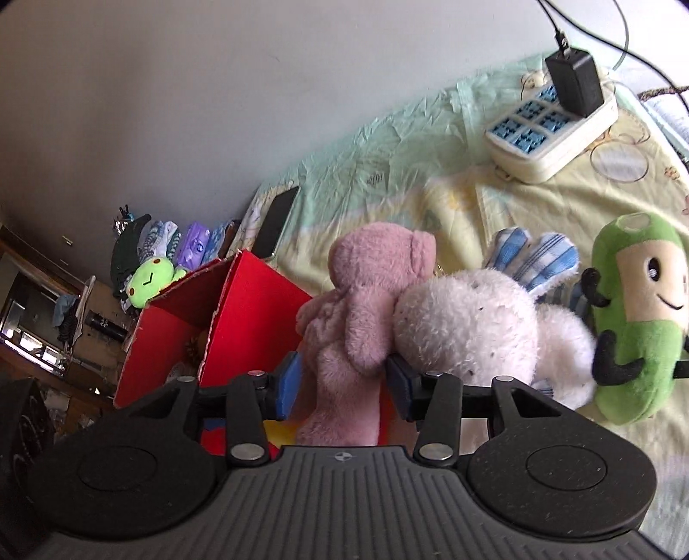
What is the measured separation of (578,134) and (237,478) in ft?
1.170

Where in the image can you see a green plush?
(633, 314)

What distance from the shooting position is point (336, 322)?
0.513 ft

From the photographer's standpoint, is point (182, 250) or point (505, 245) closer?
point (505, 245)

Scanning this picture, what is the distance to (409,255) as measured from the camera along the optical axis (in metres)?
0.177

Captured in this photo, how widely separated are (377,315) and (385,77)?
0.503 m

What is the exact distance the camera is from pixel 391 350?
0.145 meters

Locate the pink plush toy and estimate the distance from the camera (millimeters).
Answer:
[357,340], 144 millimeters

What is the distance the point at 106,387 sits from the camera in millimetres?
2716

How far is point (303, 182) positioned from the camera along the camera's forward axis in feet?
1.954

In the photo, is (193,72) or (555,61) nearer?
(555,61)

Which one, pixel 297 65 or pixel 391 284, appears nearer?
pixel 391 284

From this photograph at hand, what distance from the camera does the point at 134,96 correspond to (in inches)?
21.65

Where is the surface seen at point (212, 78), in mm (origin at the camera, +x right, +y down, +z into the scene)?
(-270, -409, 516)

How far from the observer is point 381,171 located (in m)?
0.449

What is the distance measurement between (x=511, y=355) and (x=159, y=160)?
0.929 meters

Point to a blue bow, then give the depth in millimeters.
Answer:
(547, 262), 144 millimeters

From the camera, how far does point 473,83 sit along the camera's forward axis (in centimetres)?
41.8

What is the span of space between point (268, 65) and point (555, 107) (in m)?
0.485

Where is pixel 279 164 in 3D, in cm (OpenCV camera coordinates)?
(-15.4, -27.1, 71.1)

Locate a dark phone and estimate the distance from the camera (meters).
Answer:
(275, 224), 0.558 meters
